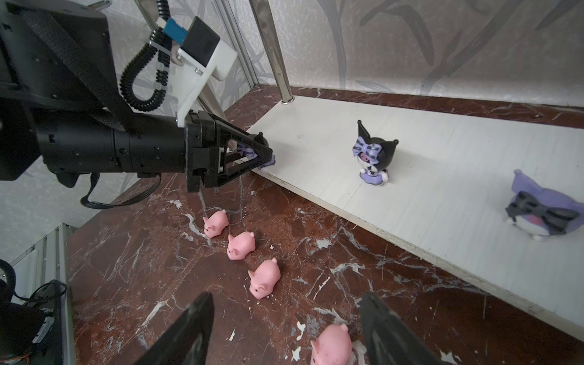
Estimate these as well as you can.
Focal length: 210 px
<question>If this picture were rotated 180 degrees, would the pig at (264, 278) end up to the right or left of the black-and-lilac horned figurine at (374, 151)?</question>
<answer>Right.</answer>
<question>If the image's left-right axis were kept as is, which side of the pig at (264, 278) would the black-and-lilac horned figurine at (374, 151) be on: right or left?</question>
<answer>Right.</answer>
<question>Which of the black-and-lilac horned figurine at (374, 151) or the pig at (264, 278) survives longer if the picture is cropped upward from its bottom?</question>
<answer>The black-and-lilac horned figurine.</answer>
